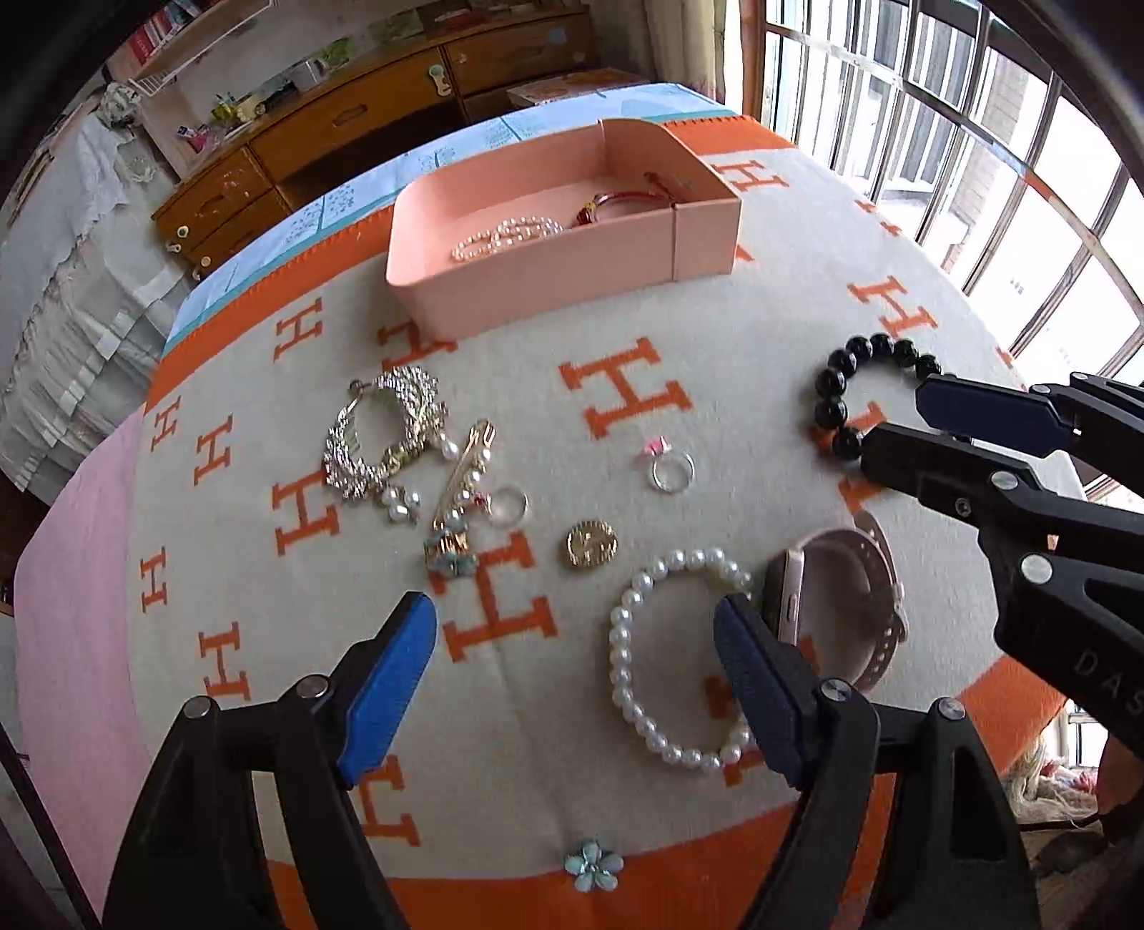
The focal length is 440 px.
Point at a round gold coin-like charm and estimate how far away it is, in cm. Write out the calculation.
Location: (592, 546)
Endpoints: (559, 545), (618, 545)
Size in the image = 618 − 559 = 59 px
Real size ≈ 2.3 cm
Distance = focal length × real size ÷ size in the image = 440 × 2.3 ÷ 59 = 17.2 cm
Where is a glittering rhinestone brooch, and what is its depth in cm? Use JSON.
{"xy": [383, 437], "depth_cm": 20.5}
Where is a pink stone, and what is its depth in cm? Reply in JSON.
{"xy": [669, 469], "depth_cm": 17.5}
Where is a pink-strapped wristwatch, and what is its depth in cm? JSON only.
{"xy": [837, 609], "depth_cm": 14.3}
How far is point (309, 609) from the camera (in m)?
0.178
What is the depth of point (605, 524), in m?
0.170
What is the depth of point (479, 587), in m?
0.170
